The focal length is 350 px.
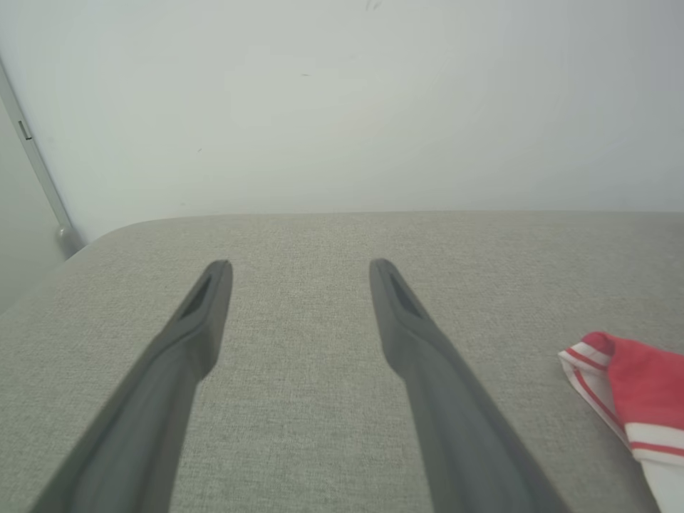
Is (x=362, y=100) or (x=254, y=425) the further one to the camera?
(x=362, y=100)

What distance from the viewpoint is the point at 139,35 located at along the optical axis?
0.547 meters

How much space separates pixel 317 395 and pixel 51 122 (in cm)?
78.7

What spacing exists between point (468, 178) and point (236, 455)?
60.1cm

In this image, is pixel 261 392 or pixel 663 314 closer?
pixel 261 392

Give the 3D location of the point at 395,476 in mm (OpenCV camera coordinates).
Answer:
(29, 118, 192)

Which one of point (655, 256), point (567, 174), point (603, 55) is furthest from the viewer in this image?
point (567, 174)

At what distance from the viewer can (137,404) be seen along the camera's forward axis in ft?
0.198

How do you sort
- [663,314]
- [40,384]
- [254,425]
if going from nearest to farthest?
[254,425], [40,384], [663,314]

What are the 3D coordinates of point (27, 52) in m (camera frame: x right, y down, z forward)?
(-0.578, -0.376, 0.564)

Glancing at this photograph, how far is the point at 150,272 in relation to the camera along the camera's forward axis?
1.181ft

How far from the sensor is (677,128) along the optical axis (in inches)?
23.40

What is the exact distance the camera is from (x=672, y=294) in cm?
30.8

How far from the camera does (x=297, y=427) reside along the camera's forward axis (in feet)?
0.698

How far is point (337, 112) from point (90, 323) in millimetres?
490

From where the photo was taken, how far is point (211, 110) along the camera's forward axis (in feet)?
2.009

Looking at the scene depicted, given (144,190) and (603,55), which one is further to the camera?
(144,190)

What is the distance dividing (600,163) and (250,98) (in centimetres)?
62.8

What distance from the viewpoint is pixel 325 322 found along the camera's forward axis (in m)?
0.286

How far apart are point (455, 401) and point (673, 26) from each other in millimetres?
755

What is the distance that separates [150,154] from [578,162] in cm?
80.3

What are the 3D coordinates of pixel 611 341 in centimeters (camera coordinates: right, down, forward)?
(16.4, 5.2, 22.1)

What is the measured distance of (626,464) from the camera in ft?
0.643
